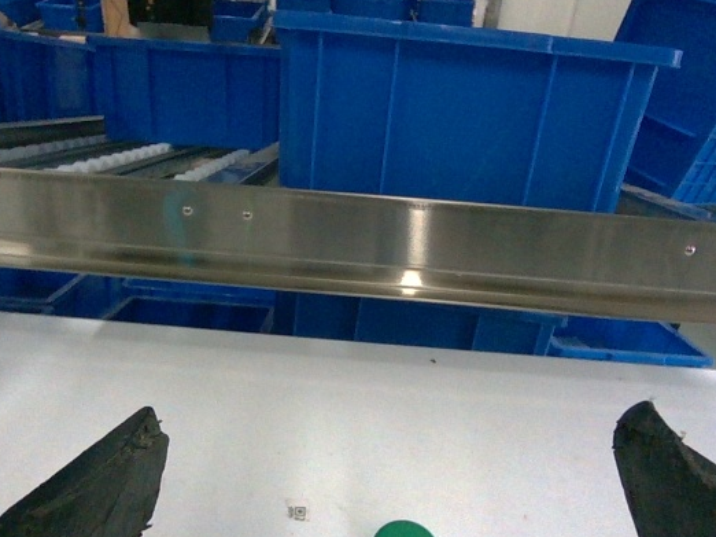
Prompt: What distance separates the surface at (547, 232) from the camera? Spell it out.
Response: forty-six centimetres

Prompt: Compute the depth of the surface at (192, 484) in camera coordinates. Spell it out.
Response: forty-one centimetres

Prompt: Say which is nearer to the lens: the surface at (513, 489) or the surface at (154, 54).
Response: the surface at (513, 489)

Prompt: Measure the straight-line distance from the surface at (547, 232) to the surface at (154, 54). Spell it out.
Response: seventy-nine centimetres

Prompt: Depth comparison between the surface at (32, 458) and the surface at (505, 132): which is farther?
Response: the surface at (505, 132)

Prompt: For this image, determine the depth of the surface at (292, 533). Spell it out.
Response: thirty-eight centimetres

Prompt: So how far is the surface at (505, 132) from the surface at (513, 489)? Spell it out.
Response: thirty-one centimetres

